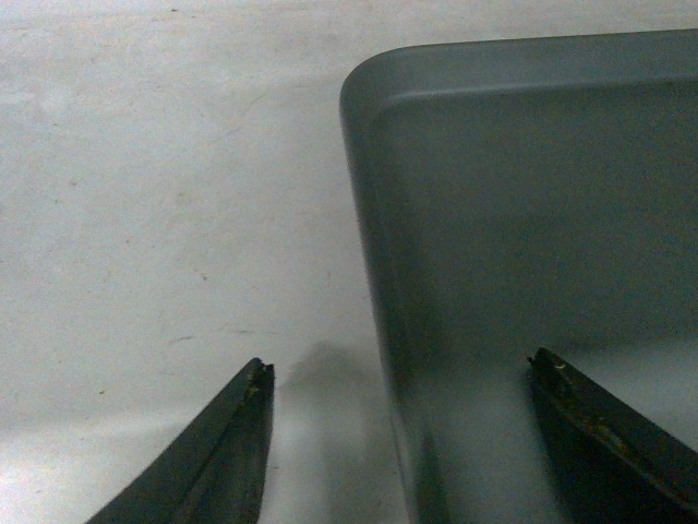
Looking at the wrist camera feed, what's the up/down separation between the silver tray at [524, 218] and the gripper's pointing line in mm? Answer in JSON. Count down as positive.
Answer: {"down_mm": -15}
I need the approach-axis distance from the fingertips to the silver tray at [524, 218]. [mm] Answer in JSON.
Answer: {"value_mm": 50}
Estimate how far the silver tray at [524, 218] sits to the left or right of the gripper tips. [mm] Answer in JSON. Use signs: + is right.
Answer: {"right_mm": 43}
